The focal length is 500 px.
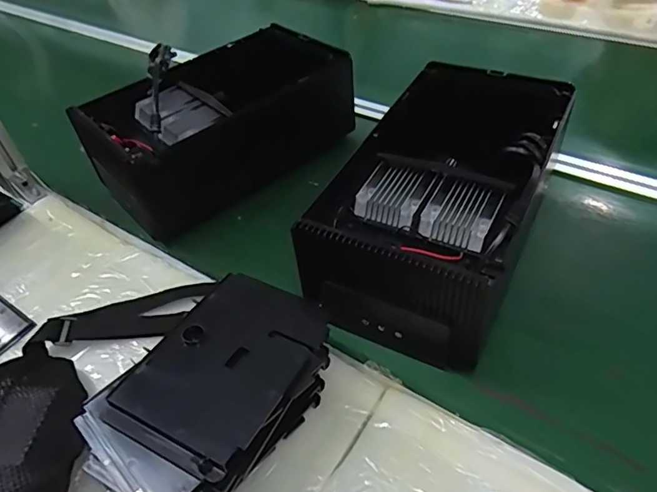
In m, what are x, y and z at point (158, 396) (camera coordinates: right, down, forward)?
(-0.137, 0.121, 0.404)

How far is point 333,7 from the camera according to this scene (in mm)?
1253

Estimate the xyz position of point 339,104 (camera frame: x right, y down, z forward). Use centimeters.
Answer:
(1.6, -21.0, 74.3)

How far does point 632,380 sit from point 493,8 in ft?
2.757

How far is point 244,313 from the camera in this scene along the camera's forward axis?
46.1 centimetres

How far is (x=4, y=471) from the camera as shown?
402 millimetres

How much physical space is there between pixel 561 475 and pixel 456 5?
102.2cm

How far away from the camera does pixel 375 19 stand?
118.9 cm

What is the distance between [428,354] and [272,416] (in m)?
0.180

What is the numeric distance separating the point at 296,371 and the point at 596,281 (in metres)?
0.432

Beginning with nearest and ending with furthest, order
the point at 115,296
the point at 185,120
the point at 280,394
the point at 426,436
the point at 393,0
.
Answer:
the point at 280,394, the point at 426,436, the point at 115,296, the point at 185,120, the point at 393,0

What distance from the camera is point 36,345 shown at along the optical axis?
533 mm

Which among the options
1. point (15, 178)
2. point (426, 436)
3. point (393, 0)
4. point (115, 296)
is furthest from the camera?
point (393, 0)

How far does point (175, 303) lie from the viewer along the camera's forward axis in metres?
0.569

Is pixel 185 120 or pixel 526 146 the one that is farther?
pixel 185 120

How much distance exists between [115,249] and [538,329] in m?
0.557

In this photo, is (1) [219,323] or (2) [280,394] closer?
(2) [280,394]

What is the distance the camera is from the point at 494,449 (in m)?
0.434

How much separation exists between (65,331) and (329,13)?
1031 mm

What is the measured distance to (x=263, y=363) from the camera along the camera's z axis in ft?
1.393

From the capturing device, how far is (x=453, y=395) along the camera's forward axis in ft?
1.593

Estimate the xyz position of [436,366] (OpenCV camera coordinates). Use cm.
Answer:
(10.7, 12.0, 49.9)

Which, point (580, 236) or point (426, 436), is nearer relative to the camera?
point (426, 436)
